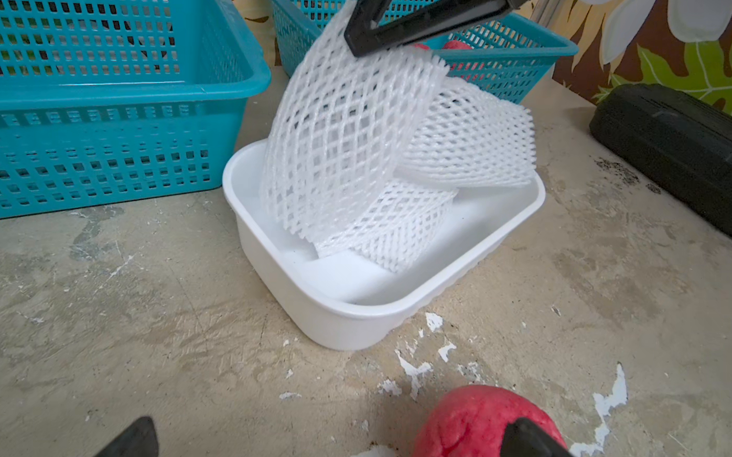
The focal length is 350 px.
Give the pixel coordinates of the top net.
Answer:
(338, 136)

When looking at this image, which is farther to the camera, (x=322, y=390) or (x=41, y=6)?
(x=41, y=6)

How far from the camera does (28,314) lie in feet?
0.659

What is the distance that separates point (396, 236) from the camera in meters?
0.280

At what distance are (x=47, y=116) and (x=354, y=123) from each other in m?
0.181

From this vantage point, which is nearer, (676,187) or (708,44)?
(676,187)

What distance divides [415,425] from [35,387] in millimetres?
218

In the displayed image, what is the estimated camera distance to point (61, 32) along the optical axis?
34.1 centimetres

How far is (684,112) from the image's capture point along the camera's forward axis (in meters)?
0.497

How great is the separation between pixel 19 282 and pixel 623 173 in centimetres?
64.9

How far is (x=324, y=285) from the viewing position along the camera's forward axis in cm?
26.7

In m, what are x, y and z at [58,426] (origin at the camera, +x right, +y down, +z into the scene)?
(-0.162, 0.098, 0.168)

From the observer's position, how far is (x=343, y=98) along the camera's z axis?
204 mm

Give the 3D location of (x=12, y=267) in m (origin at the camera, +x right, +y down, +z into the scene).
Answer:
(-0.241, 0.025, 0.217)

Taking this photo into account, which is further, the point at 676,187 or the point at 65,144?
the point at 676,187

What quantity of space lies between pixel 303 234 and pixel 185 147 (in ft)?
0.369

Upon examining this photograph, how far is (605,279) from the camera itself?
1.143ft

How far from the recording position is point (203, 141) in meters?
0.261
